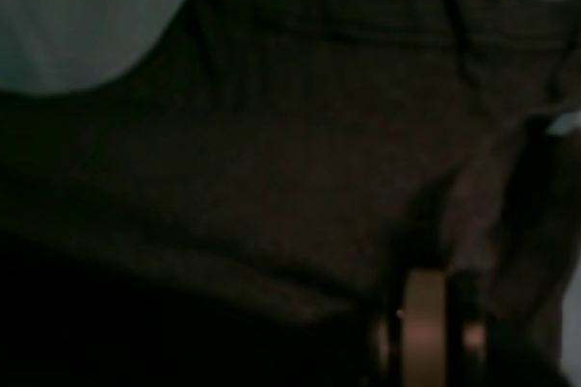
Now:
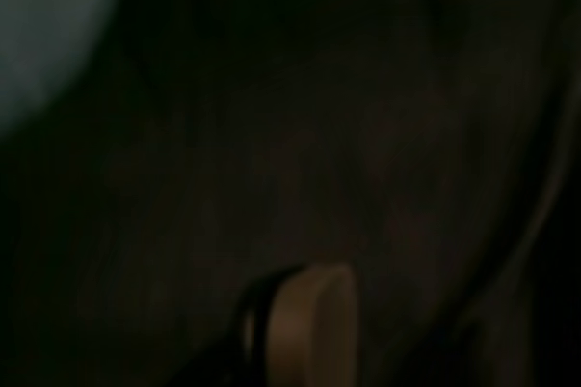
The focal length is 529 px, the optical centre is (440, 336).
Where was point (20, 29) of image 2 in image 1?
[51, 51]
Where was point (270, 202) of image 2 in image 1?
[262, 239]
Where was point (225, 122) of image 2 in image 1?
[231, 169]
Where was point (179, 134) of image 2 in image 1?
[191, 173]
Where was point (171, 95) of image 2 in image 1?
[187, 140]
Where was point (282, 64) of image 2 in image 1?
[282, 126]
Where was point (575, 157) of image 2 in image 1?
[510, 231]
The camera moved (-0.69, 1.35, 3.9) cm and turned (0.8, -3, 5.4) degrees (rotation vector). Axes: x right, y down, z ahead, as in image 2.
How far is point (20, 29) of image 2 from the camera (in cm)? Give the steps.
Same point in image 1: (51, 51)
Lens distortion: too large to triangulate
Depth: about 20.6 cm
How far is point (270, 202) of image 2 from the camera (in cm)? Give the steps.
Same point in image 1: (262, 239)
Lens distortion: small
Corrected for the turn = (262, 239) rotated by (-0.8, 3, -5.4) degrees = (285, 264)
Disparity in y = 264 - 202 = 62 px
Pixels from centre = 264 - 336 = -72 px
Depth = (focal length * move down - pixels from centre * move ahead) / disparity = (529 * 1.35 - (-72) * 3.9) / 62 = (714.15 - (-280.8)) / 62 = 994.95 / 62 = 16.0 cm
